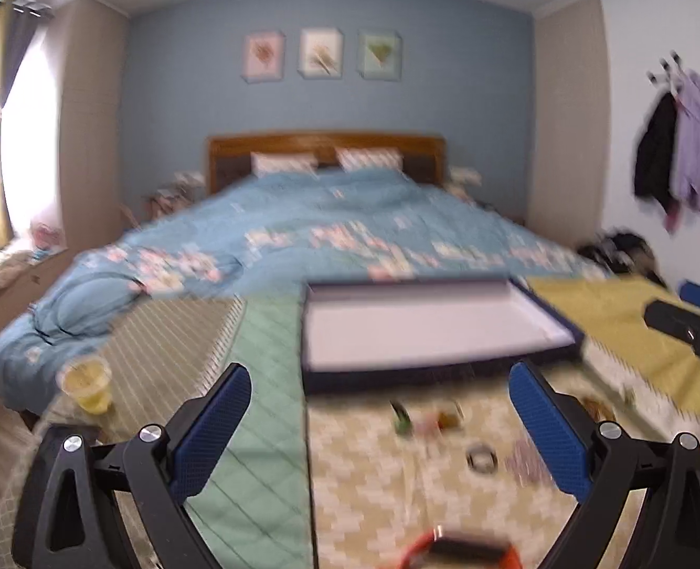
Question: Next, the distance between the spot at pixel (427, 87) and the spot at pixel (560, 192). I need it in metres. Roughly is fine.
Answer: around 1.3 m

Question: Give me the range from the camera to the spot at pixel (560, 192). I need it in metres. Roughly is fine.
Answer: around 2.0 m

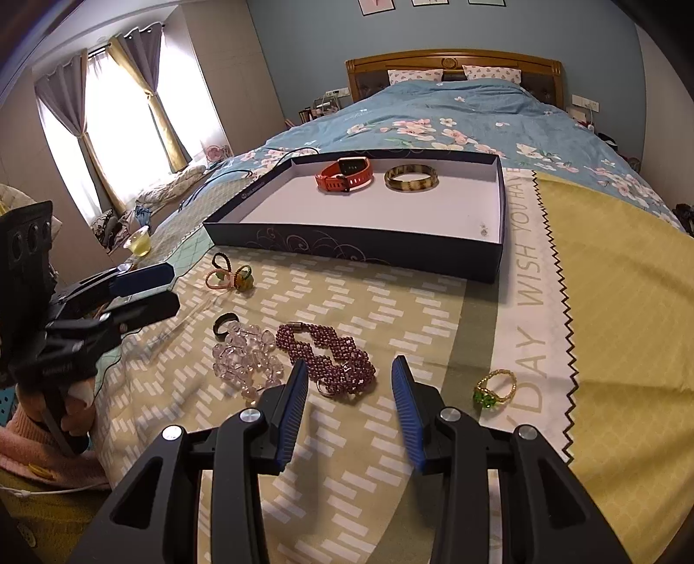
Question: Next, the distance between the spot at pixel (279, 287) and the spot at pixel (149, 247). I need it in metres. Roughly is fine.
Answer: around 0.3 m

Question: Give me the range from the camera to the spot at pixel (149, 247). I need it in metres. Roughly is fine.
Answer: around 0.4 m

